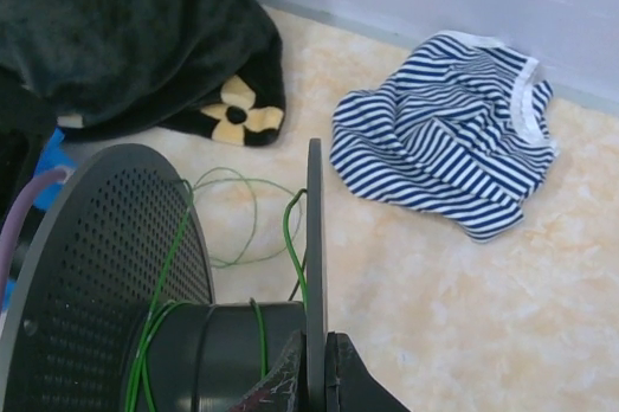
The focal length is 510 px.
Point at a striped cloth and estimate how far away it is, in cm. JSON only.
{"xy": [444, 149], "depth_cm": 51.4}
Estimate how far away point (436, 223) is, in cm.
54.3
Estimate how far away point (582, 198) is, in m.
0.542
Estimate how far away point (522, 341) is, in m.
0.497
